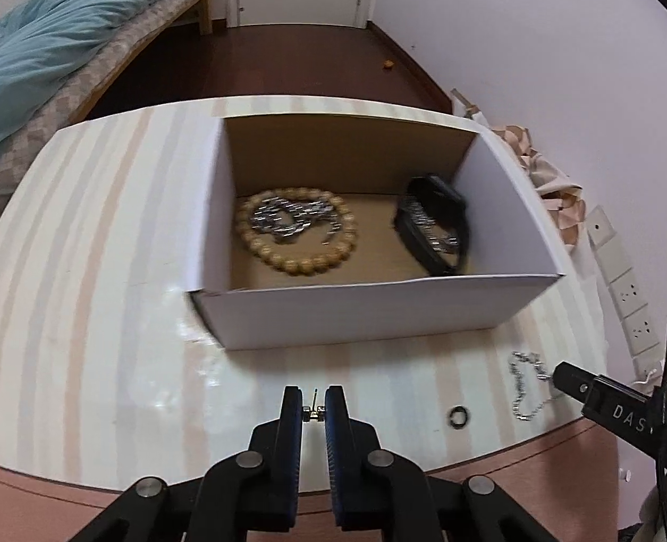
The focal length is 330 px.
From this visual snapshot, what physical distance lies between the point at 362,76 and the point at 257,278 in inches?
59.35

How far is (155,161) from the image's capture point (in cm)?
24.7

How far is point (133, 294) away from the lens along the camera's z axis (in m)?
0.180

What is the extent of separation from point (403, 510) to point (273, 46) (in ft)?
6.478

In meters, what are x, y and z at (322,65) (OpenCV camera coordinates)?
(-0.033, -1.017, 1.379)

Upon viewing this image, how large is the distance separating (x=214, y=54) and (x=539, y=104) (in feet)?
5.015

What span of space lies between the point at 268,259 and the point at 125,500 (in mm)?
161

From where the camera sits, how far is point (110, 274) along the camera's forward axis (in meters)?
0.185

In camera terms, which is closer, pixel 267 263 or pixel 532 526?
pixel 532 526

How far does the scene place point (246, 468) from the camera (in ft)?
0.228

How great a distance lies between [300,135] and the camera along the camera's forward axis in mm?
195

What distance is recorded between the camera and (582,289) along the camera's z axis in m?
0.242

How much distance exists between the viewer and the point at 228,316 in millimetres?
131

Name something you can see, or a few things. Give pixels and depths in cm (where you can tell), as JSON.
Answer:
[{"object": "black band", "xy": [436, 229]}, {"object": "small gold earring", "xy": [311, 413]}, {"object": "white box", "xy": [362, 311], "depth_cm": 14.4}, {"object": "bead bracelet", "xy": [298, 231]}, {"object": "striped table", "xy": [96, 279], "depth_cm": 18.2}]

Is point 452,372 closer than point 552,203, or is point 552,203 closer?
point 452,372

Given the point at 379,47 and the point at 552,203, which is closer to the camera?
the point at 552,203

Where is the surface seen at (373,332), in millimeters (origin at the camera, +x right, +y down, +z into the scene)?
(22, 33, 174)

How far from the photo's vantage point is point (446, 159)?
224mm
